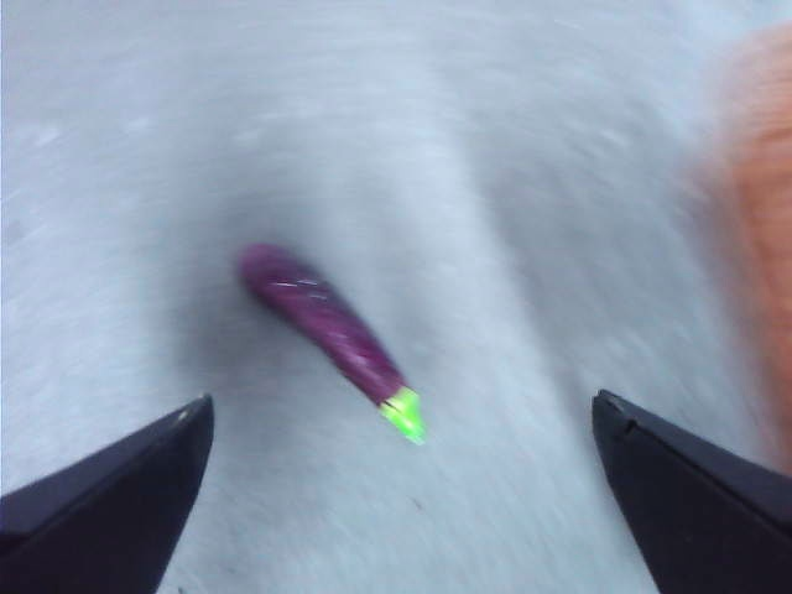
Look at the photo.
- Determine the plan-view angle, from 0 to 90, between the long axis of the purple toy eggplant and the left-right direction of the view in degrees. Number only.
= 40
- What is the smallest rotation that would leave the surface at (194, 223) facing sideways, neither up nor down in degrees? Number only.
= 90
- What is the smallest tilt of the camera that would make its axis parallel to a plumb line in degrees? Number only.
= 26
